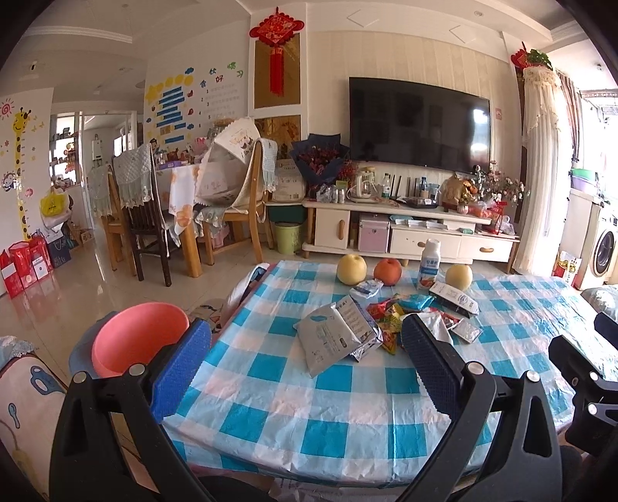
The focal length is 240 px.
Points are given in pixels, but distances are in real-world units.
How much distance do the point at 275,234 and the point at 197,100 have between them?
1.608 meters

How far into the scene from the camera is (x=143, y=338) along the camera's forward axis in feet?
1.369

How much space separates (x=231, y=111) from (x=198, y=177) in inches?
37.20

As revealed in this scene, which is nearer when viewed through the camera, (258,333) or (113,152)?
(258,333)

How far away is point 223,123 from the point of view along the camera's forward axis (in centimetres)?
174.8

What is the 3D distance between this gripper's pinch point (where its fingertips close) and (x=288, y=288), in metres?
0.473

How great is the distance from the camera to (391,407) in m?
0.275

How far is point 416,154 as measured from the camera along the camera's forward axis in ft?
5.198

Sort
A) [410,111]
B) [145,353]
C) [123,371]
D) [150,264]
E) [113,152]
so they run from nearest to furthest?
[123,371], [145,353], [410,111], [150,264], [113,152]

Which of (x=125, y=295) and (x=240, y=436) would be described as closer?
(x=240, y=436)

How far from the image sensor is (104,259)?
6.113ft

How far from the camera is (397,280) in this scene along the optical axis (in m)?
0.595

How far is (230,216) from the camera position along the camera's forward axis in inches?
62.27

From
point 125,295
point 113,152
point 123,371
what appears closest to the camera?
point 123,371

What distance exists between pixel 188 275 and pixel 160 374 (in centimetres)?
172.4

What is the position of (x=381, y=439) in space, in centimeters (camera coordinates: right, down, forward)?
(9.9, 24.6, 22.7)

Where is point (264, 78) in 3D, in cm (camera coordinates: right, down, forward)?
(-35.0, -149.6, 162.7)

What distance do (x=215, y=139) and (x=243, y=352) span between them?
1.284 m

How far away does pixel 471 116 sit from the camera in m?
1.324

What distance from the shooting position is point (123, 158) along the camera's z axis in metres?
1.054

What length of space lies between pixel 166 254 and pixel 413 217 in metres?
1.745

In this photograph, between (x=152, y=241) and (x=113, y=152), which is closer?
(x=152, y=241)

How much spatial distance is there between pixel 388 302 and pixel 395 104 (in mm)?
1656

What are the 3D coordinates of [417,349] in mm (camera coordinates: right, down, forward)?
(50, 44, 91)

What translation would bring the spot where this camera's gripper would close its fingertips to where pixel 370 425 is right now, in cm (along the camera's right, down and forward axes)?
(8.8, 20.1, 11.9)

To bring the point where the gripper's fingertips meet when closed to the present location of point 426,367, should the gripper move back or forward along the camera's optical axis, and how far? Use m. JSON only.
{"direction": "back", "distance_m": 0.050}

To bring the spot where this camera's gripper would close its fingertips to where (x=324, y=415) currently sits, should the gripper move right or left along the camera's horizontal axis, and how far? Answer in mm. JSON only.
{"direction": "right", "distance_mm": 27}
